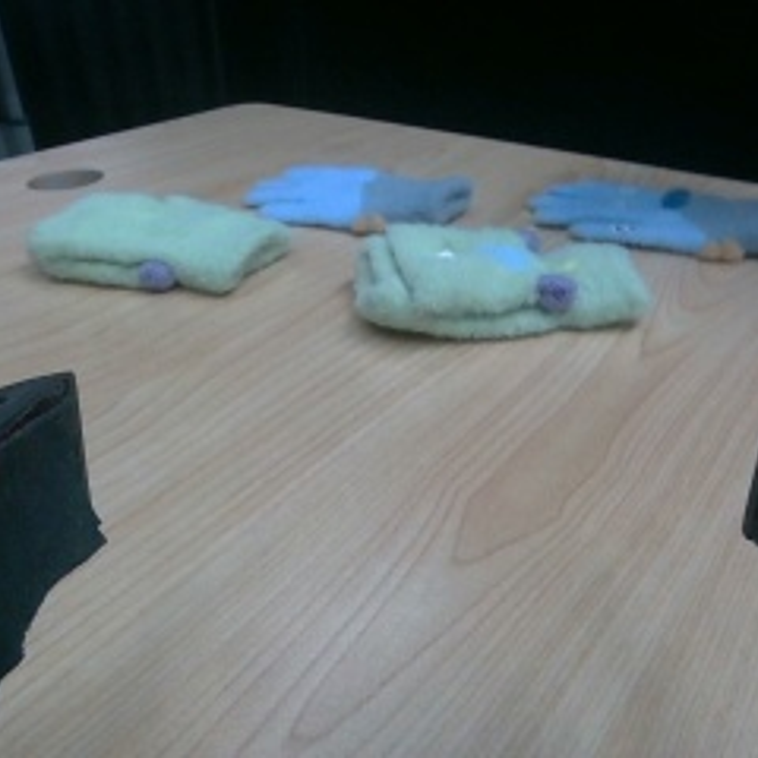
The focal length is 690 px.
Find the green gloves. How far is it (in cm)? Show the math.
Location: (500, 279)
Edges: (355, 276), (648, 293)
Apparent size = √((648 - 355)² + (293 - 276)²) = 293 px
Physical size ≈ 11.8 cm
Depth = focal length · physical size / apparent size = 690 · 11.8 / 293 = 27.8 cm
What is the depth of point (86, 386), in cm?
24.5
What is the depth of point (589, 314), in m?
0.269
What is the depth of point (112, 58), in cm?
187.5
